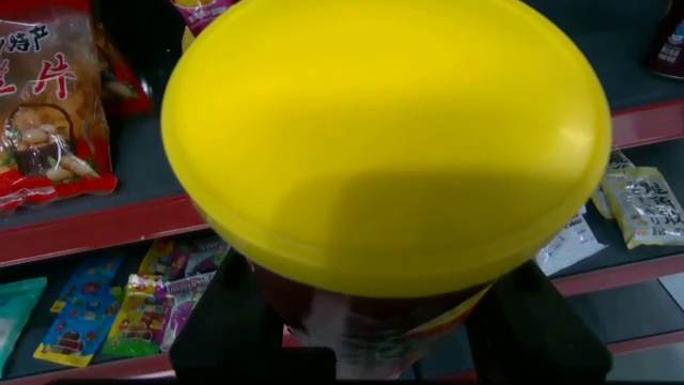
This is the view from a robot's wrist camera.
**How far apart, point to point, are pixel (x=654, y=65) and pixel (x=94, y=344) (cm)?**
approximately 96.6 centimetres

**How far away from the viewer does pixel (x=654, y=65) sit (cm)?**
approximately 37.3 centimetres

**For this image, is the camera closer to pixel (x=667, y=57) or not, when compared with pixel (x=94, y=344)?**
yes

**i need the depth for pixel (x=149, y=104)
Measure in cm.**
approximately 45.3 centimetres

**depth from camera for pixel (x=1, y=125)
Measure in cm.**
approximately 34.2 centimetres

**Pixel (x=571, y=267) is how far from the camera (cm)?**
approximately 65.8 centimetres

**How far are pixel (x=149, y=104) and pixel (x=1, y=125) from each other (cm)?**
approximately 14.9 centimetres

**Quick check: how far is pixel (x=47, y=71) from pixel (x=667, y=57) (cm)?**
approximately 64.4 centimetres

